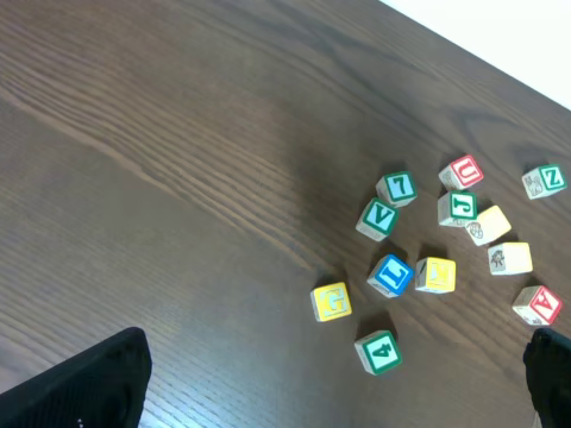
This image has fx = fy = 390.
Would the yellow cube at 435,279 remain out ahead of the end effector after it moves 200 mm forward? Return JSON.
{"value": true}
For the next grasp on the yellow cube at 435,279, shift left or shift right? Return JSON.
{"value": "right"}
